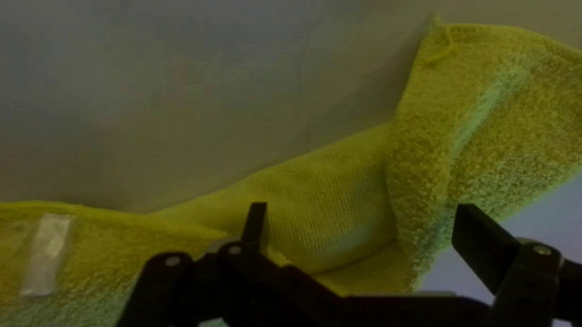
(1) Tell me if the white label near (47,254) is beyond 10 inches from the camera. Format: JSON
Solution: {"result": false}
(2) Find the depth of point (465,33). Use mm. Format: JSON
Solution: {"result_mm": 160}
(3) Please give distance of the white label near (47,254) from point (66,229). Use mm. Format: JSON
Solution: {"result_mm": 13}
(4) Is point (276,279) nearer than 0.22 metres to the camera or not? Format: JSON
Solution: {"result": true}
